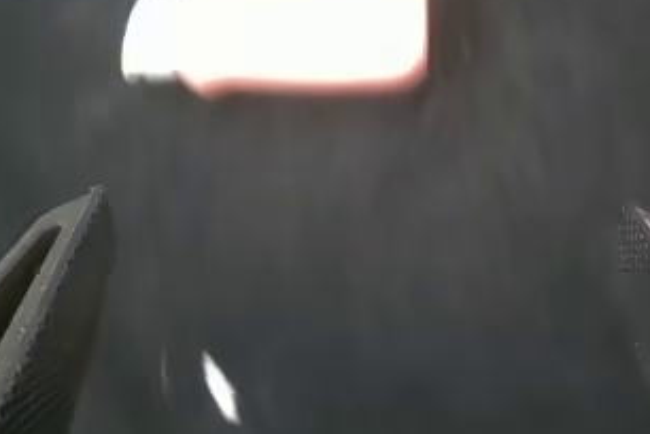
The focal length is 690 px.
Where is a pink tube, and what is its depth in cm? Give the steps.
Pixel: (302, 32)
Edge pixels: (134, 6), (428, 6)
Size in pixels = 428 - 134 = 294 px
True size ≈ 11.4 cm
Distance from the camera = focal length * true size / size in pixels = 690 * 11.4 / 294 = 26.8 cm
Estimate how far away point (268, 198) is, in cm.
27.5
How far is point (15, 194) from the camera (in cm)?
30.1
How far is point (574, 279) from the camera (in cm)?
24.7
